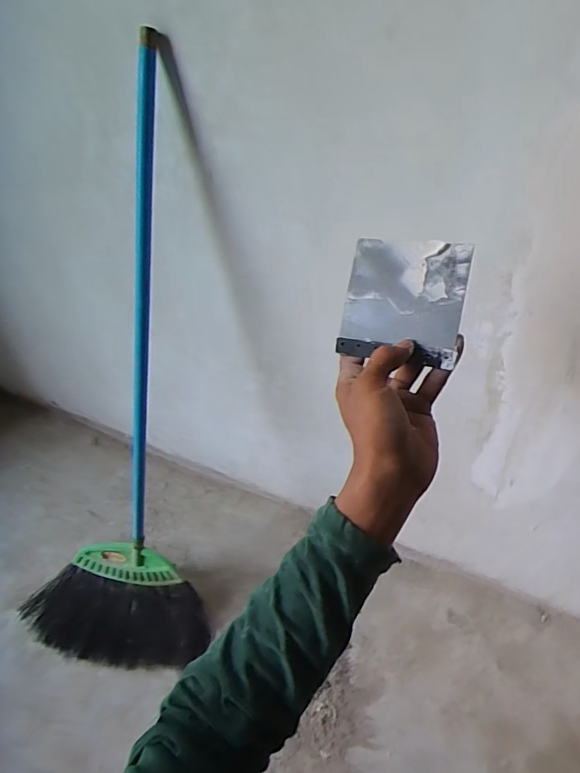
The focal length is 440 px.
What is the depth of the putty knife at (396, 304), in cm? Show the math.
Edge pixels: (442, 241), (423, 365)
True size across the view: about 10.6 cm
Size in the image = sqrt((442 - 423)^2 + (365 - 241)^2) = 125 px
Depth = focal length * true size / size in the image = 440 * 10.6 / 125 = 37.3 cm
